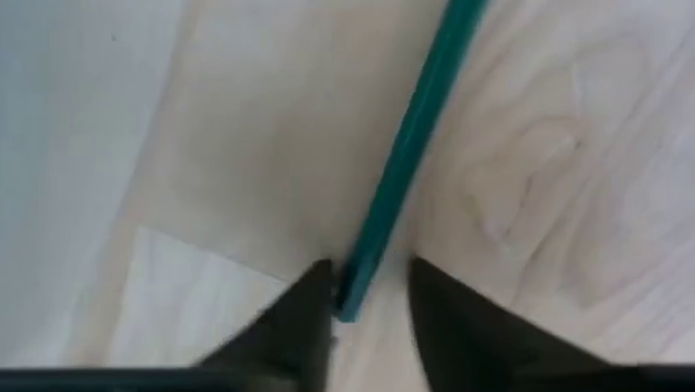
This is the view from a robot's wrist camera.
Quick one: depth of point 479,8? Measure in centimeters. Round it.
Around 9 centimeters.
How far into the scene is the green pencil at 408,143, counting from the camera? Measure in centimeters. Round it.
Around 10 centimeters.
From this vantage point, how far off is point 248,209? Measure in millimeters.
Around 109 millimeters.
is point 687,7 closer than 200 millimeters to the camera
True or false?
True.
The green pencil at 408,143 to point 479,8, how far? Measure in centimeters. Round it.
Around 3 centimeters.
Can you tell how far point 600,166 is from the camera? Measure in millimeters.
Around 101 millimeters.
